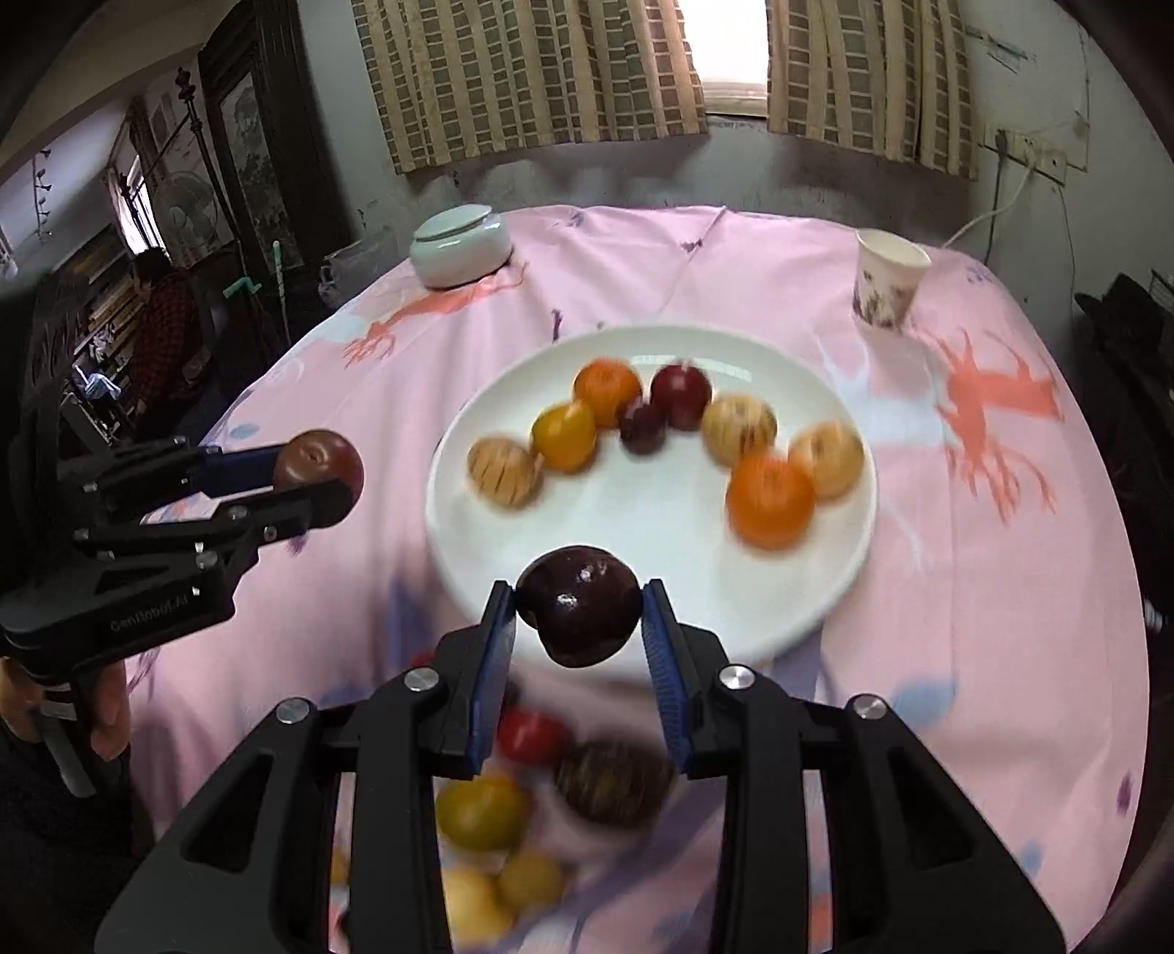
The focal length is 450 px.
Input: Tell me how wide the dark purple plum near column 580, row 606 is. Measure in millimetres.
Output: 29 millimetres
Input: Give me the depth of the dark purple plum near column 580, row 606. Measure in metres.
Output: 0.107 metres
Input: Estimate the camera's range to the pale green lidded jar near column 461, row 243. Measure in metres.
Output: 0.485 metres
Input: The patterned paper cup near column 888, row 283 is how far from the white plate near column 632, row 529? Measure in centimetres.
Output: 30.1 centimetres
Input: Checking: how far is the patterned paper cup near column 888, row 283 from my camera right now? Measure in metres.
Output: 0.286 metres
